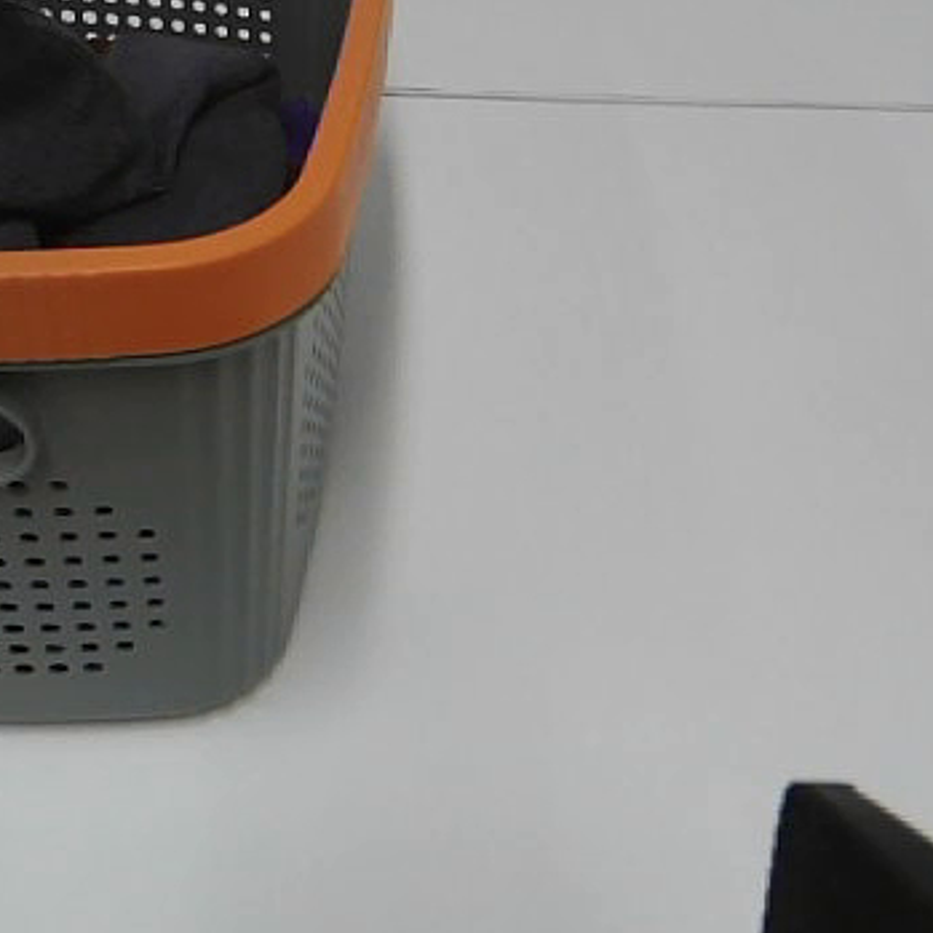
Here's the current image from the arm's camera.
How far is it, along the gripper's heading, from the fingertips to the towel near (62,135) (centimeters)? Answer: 36.4 centimeters
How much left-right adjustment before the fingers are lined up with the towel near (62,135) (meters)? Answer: 0.095 meters left
